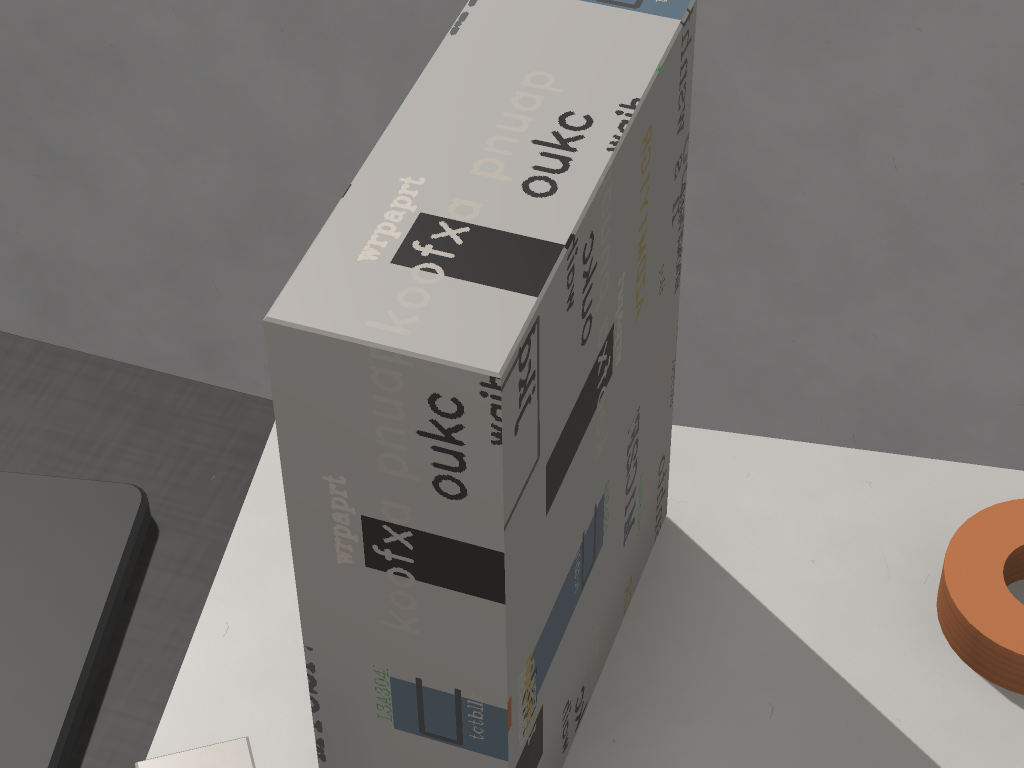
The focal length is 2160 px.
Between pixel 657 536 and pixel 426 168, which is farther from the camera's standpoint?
pixel 657 536

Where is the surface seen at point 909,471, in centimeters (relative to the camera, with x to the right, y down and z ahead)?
(14.0, 3.1, 75.9)

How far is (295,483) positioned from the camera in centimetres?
54.1

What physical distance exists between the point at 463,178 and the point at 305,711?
0.222 meters

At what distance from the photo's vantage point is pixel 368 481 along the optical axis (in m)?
0.531

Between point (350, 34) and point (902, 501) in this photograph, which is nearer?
point (902, 501)

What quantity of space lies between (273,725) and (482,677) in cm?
13.6

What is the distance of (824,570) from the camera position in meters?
0.727

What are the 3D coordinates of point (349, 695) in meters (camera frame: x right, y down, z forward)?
(-0.045, 0.086, 0.597)

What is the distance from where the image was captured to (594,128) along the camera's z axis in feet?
1.813

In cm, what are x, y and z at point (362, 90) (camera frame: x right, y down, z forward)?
(-8.0, -15.7, 115.5)

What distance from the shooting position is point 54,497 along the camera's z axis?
29.14 inches

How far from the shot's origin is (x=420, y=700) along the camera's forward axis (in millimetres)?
587

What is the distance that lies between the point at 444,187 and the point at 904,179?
578 millimetres

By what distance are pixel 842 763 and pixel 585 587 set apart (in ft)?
0.343

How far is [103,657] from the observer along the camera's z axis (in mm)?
703

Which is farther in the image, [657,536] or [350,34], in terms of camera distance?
[350,34]

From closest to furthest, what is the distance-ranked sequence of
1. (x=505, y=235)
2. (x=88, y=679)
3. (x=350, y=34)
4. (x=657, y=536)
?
1. (x=505, y=235)
2. (x=88, y=679)
3. (x=657, y=536)
4. (x=350, y=34)

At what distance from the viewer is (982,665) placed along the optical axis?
691 mm

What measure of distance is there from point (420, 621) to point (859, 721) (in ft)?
0.607

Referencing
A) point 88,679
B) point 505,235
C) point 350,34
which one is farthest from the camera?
point 350,34

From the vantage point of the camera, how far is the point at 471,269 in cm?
51.4

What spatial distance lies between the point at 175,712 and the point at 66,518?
87 millimetres
